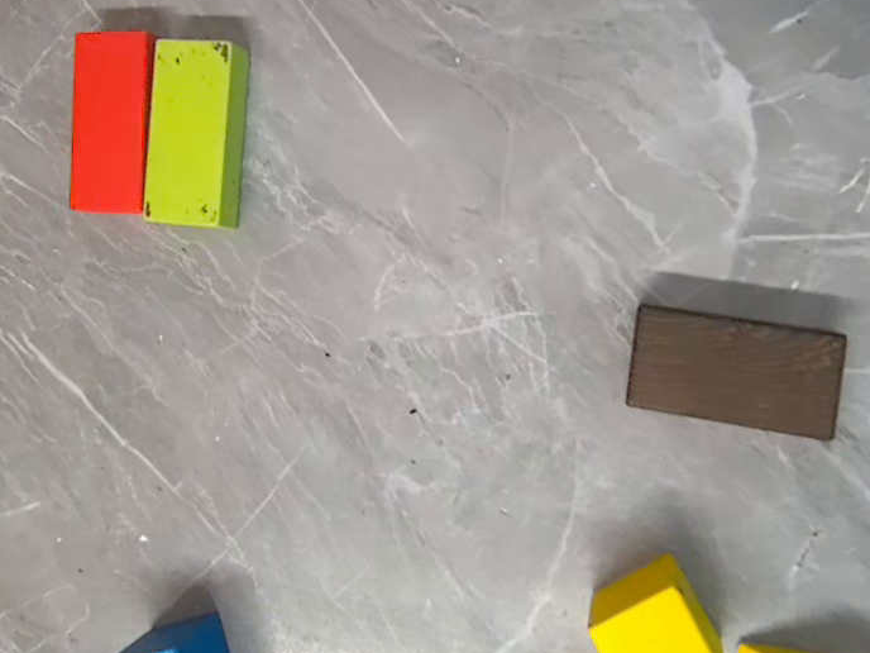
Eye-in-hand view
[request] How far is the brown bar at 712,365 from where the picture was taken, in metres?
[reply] 0.255 metres
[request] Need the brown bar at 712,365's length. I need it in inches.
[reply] 2.4 inches
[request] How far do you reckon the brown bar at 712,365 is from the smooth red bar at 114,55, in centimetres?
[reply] 22.5 centimetres
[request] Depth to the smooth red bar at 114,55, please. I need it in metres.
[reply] 0.303 metres
